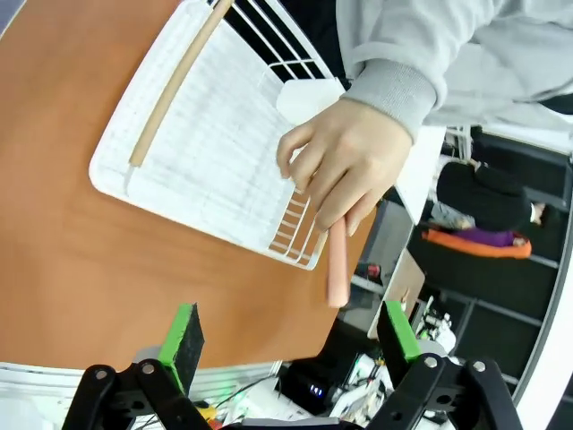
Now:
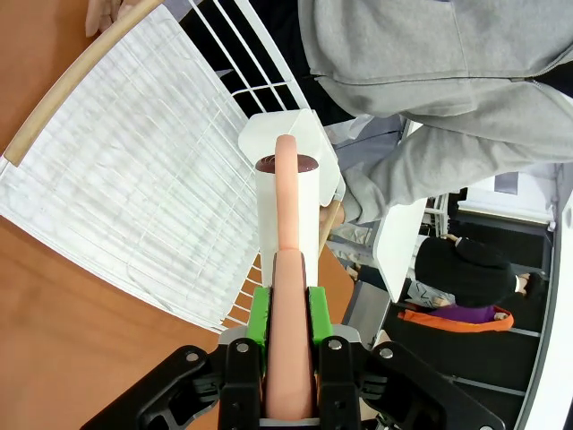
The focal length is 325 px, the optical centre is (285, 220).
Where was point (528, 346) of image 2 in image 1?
[546, 275]
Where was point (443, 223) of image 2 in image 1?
[466, 145]
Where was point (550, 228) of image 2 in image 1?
[571, 159]
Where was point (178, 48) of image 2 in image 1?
[220, 34]
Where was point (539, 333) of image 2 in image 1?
[557, 264]
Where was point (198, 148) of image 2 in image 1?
[243, 112]
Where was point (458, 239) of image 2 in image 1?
[478, 164]
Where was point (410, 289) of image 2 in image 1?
[433, 210]
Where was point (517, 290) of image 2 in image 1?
[532, 220]
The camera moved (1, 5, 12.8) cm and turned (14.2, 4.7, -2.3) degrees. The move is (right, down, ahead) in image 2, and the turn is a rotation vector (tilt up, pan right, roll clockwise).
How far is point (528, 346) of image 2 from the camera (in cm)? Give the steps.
Same point in image 1: (546, 275)
Lens distortion: too large to triangulate
Depth by eye ≈ 326.4 cm
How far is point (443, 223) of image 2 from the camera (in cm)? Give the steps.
Same point in image 1: (466, 145)
Lens distortion: too large to triangulate
Depth by eye ≈ 420.4 cm
